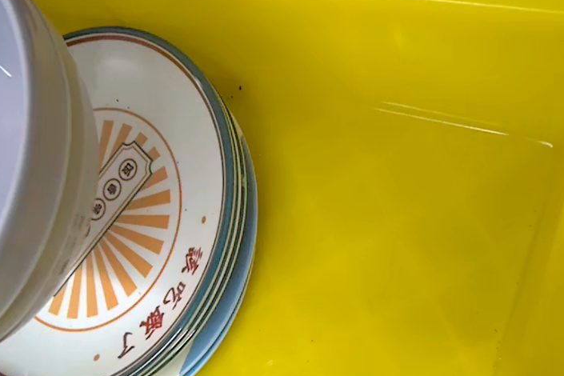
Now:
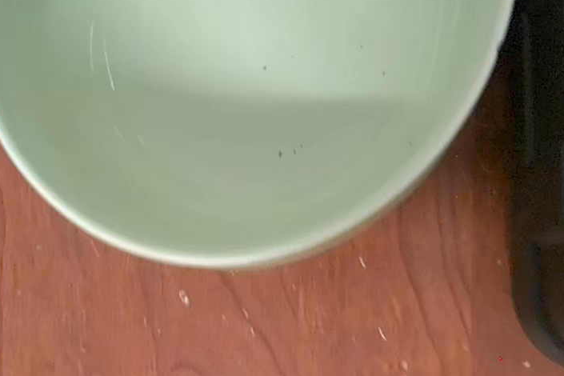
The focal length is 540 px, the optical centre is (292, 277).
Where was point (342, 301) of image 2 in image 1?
out of view
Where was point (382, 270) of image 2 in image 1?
out of view
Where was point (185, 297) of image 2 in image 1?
out of view
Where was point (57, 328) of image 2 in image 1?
out of view
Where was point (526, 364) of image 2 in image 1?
out of view
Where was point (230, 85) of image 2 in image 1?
out of view
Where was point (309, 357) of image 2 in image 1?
out of view
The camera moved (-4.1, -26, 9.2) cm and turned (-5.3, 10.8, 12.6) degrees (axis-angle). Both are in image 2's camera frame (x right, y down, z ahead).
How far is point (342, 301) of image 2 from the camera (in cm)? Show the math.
In image 1: out of view, so can't triangulate
Depth ≈ 20.7 cm
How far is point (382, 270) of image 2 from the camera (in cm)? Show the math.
In image 1: out of view, so can't triangulate
Depth ≈ 20.5 cm
